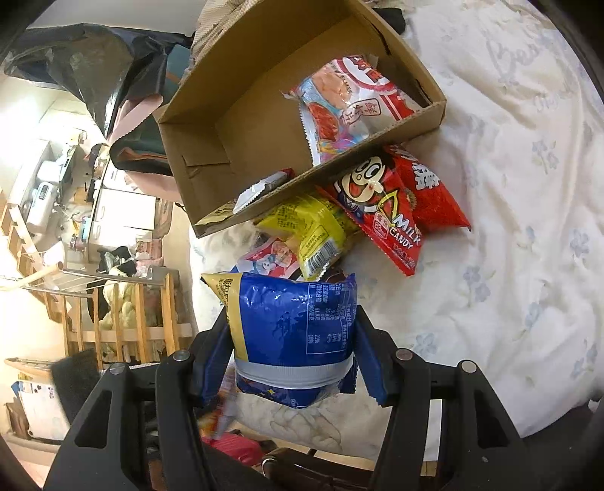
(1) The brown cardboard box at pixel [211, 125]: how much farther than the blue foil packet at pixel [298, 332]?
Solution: The brown cardboard box at pixel [211, 125] is farther by 23.2 centimetres.
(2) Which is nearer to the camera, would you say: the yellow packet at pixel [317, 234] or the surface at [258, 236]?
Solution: The yellow packet at pixel [317, 234], I think.
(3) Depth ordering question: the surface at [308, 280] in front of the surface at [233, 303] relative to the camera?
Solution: no
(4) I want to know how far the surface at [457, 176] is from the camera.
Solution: Close to 15.2 centimetres.
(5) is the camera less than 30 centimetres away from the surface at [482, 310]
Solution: yes
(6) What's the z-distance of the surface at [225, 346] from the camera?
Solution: About 9.0 centimetres from the camera.
